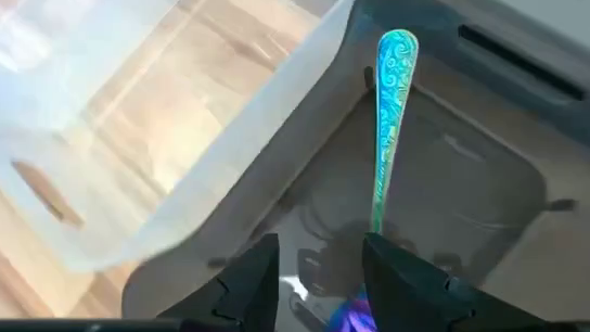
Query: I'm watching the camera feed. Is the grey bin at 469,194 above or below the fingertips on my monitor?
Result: above
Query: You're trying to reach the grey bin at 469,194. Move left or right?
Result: right
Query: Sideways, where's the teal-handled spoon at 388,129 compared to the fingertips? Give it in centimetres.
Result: 3.9 centimetres to the right
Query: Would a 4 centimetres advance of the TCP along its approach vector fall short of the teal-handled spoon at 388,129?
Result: yes
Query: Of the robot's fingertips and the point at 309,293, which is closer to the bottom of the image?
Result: the point at 309,293
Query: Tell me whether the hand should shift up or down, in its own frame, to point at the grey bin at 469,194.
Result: down
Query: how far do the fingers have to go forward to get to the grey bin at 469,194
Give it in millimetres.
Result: around 94 millimetres
